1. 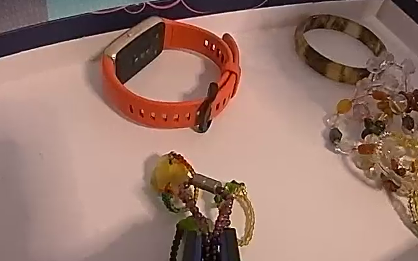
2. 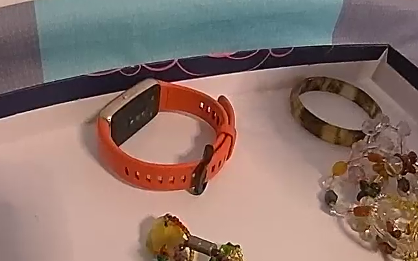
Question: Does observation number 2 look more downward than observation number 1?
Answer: No

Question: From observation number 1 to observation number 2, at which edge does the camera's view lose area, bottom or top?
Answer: Bottom

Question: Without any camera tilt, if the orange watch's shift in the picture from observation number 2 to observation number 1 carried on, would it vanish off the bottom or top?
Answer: Top

